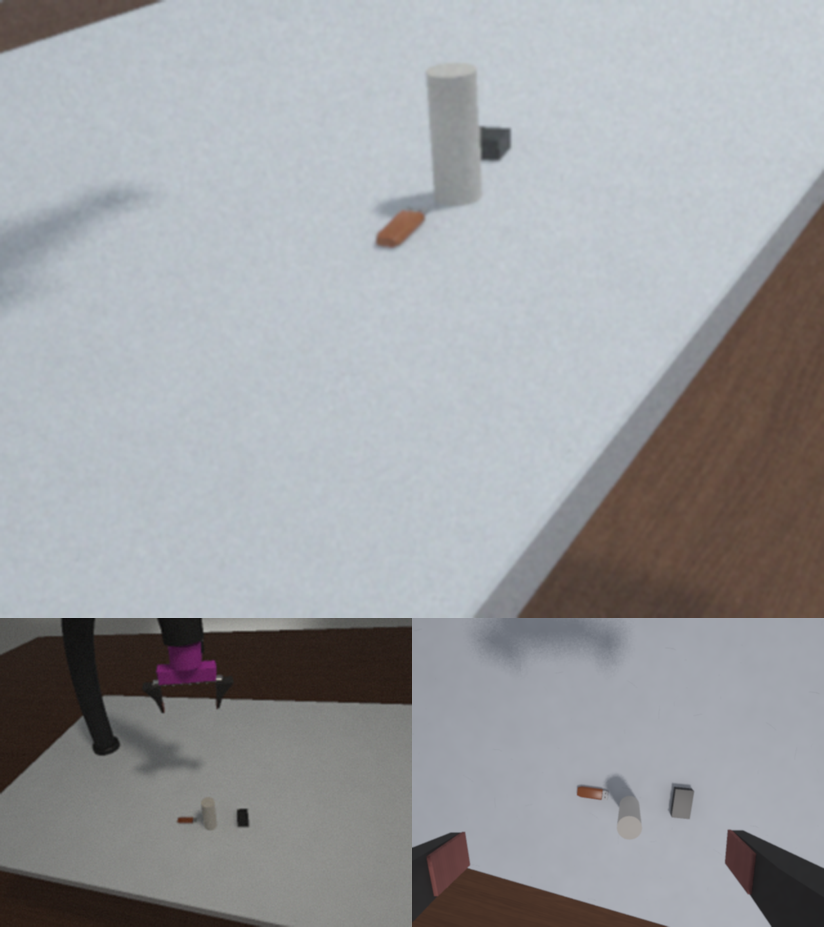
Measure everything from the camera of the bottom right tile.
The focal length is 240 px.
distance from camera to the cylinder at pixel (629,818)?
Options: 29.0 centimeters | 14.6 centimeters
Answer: 29.0 centimeters
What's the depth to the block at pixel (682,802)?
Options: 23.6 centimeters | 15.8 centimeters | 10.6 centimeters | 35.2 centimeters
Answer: 35.2 centimeters
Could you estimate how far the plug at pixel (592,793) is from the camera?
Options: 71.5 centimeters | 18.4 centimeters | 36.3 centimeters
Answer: 36.3 centimeters
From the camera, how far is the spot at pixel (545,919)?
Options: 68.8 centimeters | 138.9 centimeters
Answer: 138.9 centimeters
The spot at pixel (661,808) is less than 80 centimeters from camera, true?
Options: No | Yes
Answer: Yes
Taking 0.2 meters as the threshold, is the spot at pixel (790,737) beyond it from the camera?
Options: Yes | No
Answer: Yes
